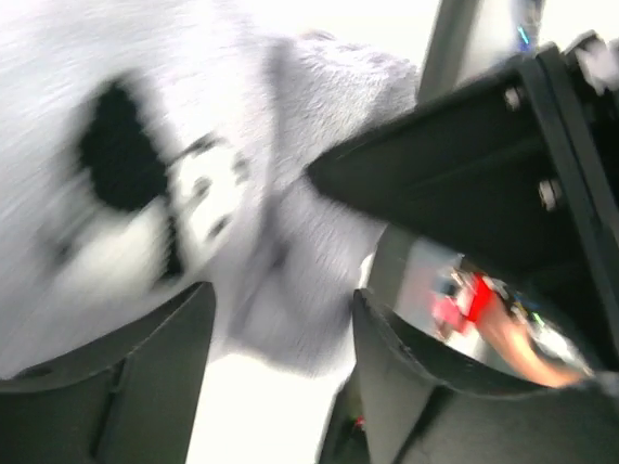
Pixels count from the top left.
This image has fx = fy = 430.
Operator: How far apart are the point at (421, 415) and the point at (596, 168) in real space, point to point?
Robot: 0.090 meters
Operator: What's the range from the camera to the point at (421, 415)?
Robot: 0.067 meters
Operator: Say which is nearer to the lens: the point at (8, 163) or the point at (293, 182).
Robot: the point at (8, 163)
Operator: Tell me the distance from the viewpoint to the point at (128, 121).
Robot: 0.107 meters
